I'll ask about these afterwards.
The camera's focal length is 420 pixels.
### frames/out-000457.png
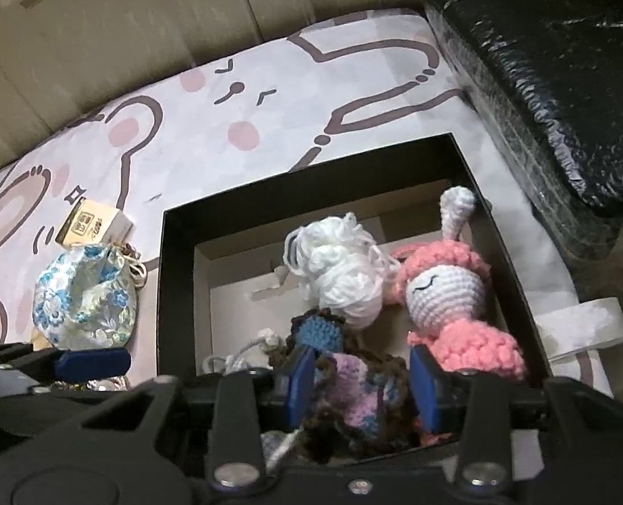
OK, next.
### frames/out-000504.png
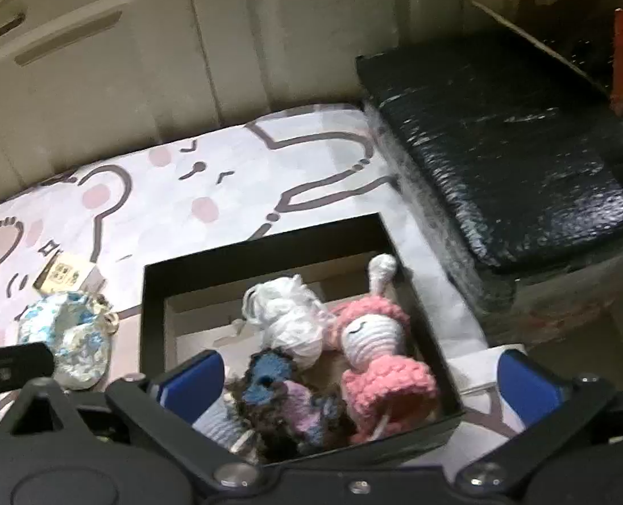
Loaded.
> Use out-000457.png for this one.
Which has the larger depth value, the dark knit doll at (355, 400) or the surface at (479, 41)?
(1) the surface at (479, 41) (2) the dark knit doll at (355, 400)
1
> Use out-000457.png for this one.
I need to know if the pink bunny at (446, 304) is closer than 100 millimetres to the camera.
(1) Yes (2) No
2
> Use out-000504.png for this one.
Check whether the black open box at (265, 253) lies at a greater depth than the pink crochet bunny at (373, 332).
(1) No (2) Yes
2
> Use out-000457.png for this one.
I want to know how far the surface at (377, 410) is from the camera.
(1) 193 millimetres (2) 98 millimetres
1
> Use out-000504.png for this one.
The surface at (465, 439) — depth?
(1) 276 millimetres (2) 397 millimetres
1
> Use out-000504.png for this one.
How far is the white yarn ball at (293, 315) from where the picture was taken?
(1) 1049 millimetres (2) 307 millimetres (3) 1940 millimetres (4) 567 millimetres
2
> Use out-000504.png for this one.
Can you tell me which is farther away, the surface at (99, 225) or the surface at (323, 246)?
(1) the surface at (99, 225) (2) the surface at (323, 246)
1
